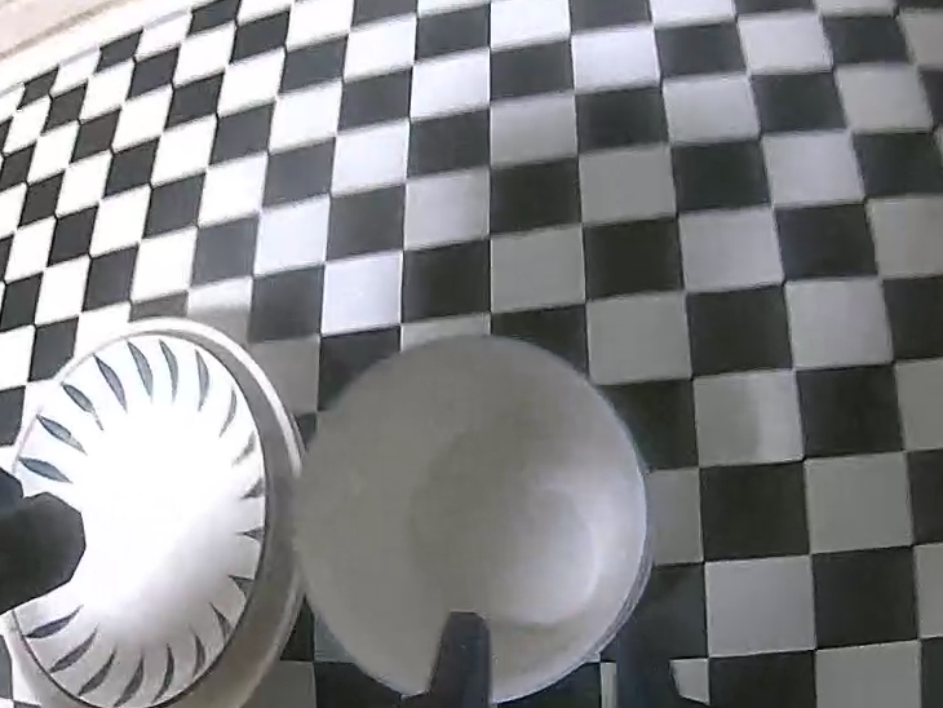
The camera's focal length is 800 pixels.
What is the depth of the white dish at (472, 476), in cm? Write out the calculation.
Physical span ≈ 13.5 cm
Opposite edges: (296, 520), (646, 520)
Span in pixels = 646 - 296 = 350 px
Distance = focal length * physical span / span in pixels = 800 * 13.5 / 350 = 30.9 cm
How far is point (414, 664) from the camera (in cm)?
29.0
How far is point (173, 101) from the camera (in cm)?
46.1
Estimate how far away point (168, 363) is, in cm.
36.6
